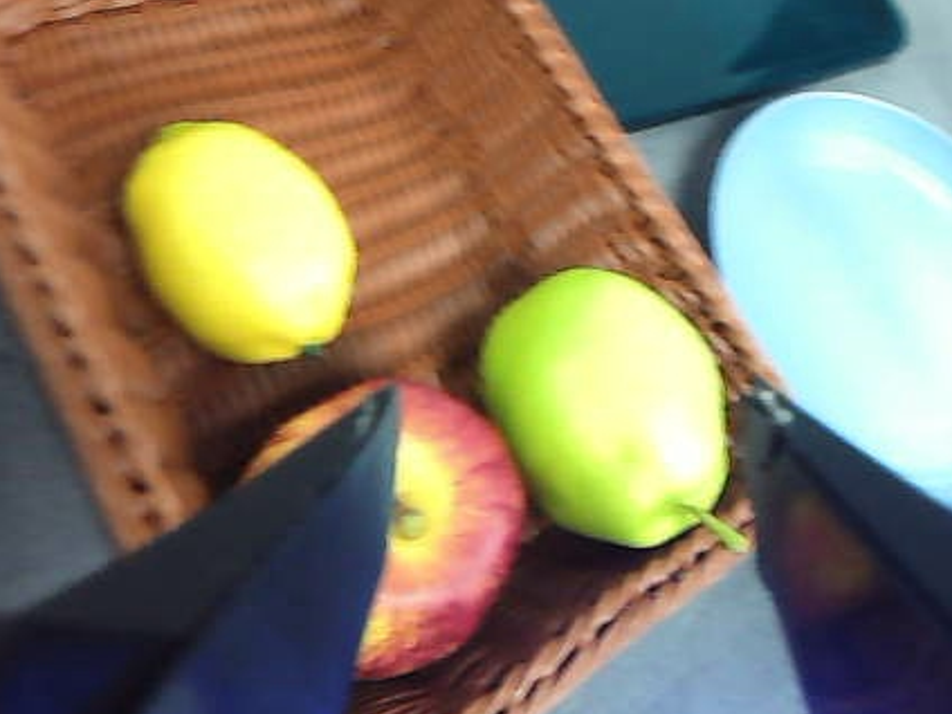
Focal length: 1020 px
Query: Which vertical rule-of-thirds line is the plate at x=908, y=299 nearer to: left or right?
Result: right
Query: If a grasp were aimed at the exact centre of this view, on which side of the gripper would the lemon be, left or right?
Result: left
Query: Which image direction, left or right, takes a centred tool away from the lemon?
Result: right
